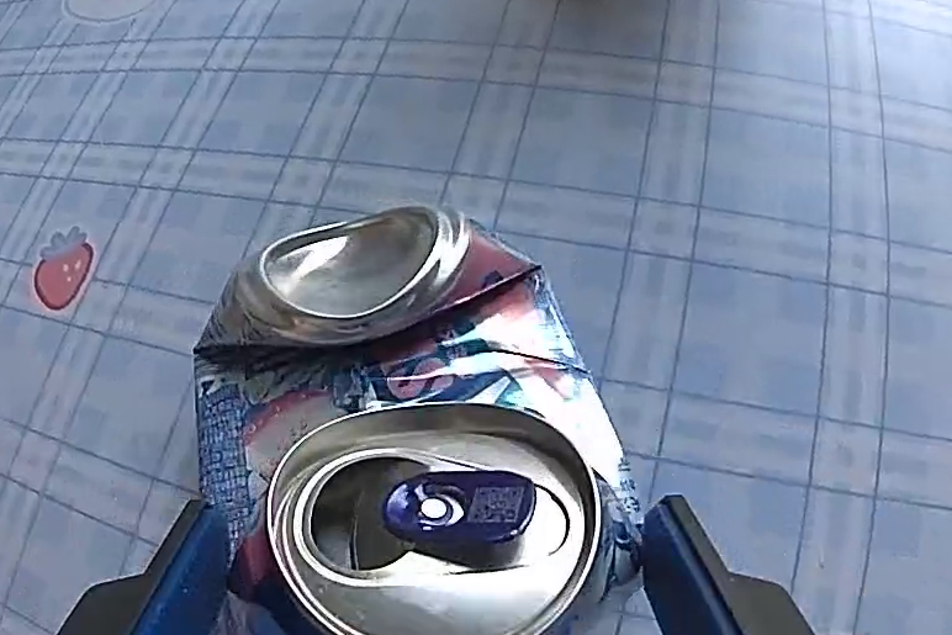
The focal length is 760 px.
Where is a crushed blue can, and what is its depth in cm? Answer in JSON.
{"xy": [418, 479], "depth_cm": 11.2}
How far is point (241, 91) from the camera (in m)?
0.239
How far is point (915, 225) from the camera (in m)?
0.167
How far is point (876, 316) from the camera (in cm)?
16.0
